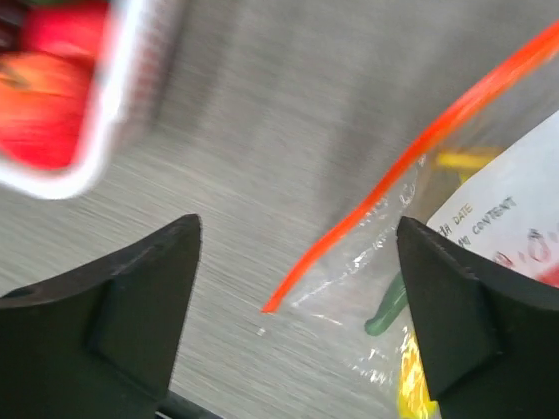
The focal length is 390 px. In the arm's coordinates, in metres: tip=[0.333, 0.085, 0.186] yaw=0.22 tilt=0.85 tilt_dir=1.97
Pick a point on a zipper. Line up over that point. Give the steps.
Zipper: pixel (432, 139)
Where the gripper would land: (342, 193)
Error right in the picture ≈ 0.058 m
Error up in the picture ≈ 0.037 m
Picture right, in the arm's axes = (cos(yaw), sin(yaw)) = (cos(0.22), sin(0.22)) = (0.976, 0.218)
Picture up, in the arm's axes = (-sin(yaw), cos(yaw)) = (-0.218, 0.976)
Move = error right × picture right + error up × picture up = 0.058 × (0.976, 0.218) + 0.037 × (-0.218, 0.976) = (0.049, 0.049) m
Goal = tip + move = (0.333, 0.085) + (0.049, 0.049) = (0.382, 0.134) m
Distance to move = √(0.049² + 0.049²) = 0.069 m
Lined up before the move (within 0.02 m)? 0.069 ≥ 0.02, so no
